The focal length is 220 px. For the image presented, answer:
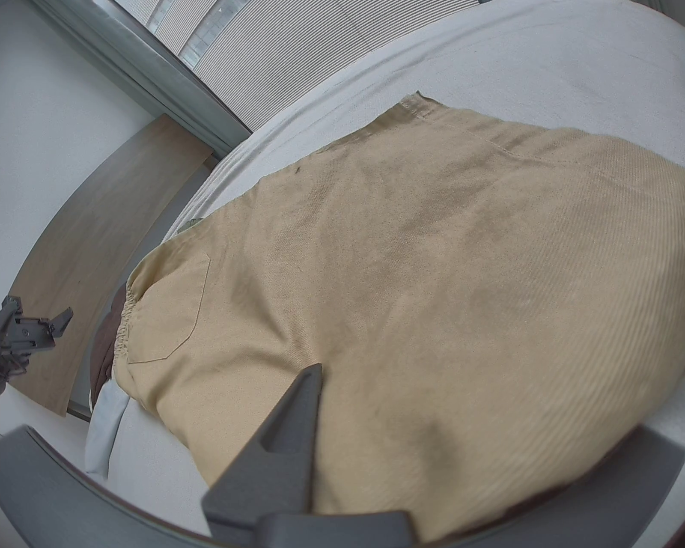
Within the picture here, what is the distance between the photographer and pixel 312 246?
15.4cm

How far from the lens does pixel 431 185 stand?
12.7 cm

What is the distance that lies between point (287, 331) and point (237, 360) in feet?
0.151

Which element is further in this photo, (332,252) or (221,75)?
(221,75)

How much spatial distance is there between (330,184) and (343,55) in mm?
1029

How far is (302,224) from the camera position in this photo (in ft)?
0.556

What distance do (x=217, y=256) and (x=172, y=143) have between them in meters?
1.218

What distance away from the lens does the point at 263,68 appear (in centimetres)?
77.6

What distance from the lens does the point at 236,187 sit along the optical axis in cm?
40.0

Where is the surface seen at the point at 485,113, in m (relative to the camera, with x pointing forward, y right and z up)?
(0.121, 0.106, 0.113)

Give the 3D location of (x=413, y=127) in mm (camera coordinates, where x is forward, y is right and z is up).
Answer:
(165, 64, 125)

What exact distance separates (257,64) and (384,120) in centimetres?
112.6

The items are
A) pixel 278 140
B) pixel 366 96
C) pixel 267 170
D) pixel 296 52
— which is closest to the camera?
pixel 366 96

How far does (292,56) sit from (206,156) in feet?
2.374

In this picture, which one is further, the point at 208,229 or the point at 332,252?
the point at 208,229

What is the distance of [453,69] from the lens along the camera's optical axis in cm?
16.4

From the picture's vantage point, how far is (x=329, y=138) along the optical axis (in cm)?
23.7

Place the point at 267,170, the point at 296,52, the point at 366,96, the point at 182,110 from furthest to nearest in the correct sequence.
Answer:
the point at 182,110
the point at 296,52
the point at 267,170
the point at 366,96

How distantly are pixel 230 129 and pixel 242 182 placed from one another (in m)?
0.929

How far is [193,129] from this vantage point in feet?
3.051

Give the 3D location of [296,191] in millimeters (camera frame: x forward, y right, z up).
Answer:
(198, -43, 78)

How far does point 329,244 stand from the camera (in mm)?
147

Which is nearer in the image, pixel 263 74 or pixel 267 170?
pixel 267 170
